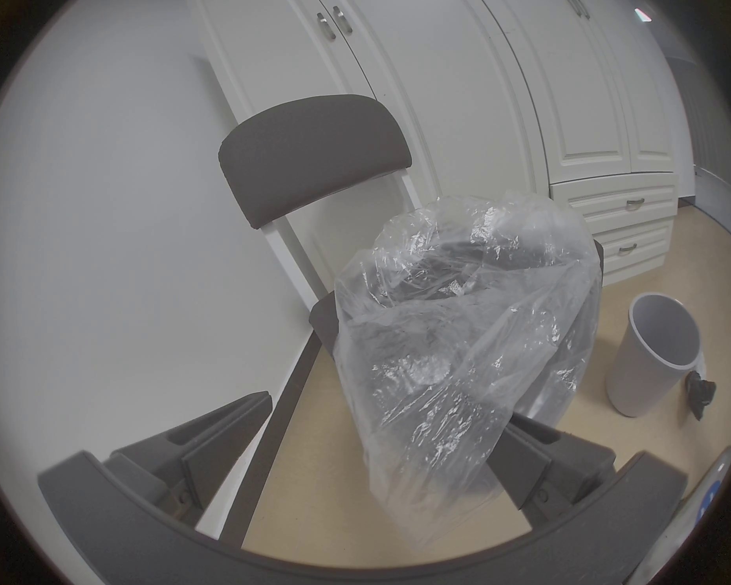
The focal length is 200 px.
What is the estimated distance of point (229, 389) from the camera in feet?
1.661

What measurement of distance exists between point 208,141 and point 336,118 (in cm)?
65.2

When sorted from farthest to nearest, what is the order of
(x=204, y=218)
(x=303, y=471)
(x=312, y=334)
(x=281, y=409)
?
(x=312, y=334)
(x=281, y=409)
(x=204, y=218)
(x=303, y=471)

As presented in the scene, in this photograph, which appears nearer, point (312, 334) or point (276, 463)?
point (276, 463)

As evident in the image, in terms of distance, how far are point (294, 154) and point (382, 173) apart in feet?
0.638

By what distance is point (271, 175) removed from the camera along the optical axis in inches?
11.62

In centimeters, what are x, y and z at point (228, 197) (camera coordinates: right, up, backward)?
(-52.2, 36.8, -64.4)

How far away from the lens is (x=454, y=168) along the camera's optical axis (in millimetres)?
462

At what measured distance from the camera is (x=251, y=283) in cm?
69.4

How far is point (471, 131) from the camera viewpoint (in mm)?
397

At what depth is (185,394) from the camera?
37.9cm

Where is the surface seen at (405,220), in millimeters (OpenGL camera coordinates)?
(58, 105, -285)

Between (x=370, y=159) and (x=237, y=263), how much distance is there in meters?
0.568

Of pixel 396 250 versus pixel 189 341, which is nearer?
pixel 396 250

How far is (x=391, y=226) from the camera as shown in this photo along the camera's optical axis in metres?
0.280

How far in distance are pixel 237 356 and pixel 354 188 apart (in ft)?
2.052

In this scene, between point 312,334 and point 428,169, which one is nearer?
point 428,169

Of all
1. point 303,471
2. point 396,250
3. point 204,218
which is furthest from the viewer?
point 204,218

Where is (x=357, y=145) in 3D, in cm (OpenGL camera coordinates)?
(-1.5, 29.4, -35.6)

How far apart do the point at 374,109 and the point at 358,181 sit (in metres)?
0.186

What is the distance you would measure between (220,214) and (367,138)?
22.87 inches

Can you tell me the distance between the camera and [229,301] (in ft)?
1.935

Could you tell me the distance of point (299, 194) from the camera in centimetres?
32.5
